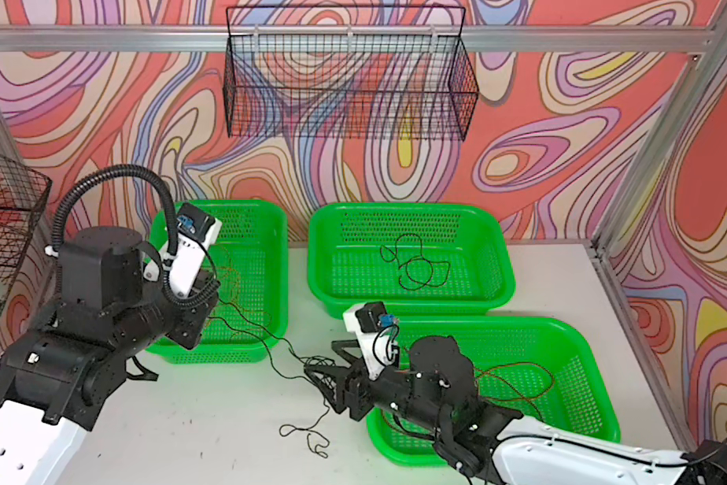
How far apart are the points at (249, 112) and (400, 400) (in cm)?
62.4
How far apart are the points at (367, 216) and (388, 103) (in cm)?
23.5
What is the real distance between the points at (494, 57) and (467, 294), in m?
0.438
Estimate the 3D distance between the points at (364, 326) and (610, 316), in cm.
67.7
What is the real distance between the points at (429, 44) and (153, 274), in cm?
61.0
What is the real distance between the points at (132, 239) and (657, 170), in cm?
105.1
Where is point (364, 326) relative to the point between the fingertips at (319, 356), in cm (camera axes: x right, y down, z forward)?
5.2, -4.6, -10.0
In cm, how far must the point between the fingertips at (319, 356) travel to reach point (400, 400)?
14.5
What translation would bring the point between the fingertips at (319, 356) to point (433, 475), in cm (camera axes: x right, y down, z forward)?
18.2, 19.8, 10.4
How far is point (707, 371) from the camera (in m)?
0.962
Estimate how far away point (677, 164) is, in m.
1.059
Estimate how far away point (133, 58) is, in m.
0.975
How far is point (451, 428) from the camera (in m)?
0.650
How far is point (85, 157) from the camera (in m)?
1.110
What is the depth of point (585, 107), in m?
1.059
